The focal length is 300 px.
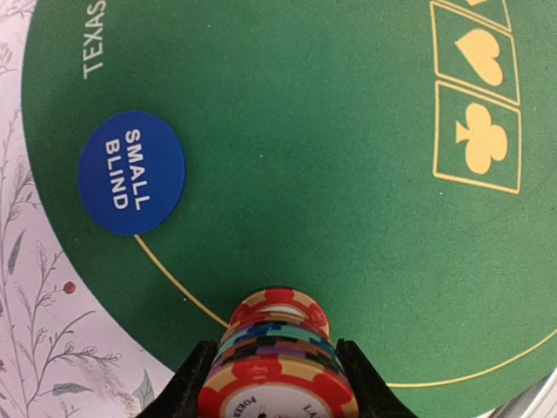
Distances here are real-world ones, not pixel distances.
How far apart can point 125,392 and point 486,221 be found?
0.624 ft

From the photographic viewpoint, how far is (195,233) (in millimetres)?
109

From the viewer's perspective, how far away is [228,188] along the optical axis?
0.357ft

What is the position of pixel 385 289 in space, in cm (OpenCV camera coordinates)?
(4.4, 3.4, 11.2)

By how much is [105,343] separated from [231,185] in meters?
0.095

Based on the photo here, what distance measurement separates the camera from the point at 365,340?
0.113 metres

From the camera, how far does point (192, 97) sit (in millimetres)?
107

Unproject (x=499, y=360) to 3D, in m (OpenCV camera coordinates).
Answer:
(0.123, 0.085, 0.116)

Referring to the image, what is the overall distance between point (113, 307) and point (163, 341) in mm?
26

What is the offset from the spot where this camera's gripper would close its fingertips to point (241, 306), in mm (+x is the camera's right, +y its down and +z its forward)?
(-13, -14, 13)

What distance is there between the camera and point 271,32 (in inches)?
4.19

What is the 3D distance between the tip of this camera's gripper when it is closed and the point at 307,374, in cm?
4.1

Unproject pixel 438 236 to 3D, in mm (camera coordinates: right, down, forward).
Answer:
(68, 13, 112)

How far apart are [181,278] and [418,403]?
0.429 ft

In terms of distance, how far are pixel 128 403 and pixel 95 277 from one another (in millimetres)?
69

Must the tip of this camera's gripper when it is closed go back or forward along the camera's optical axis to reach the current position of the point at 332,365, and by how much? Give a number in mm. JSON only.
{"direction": "back", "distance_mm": 32}

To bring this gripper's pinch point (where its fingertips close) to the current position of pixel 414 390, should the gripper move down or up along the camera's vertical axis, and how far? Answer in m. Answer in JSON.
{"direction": "down", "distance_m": 0.039}

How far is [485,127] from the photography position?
0.361ft

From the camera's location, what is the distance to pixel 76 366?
11.2 cm

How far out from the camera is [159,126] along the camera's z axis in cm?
10.3

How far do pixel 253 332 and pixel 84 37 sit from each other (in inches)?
5.66

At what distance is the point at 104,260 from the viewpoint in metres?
0.109
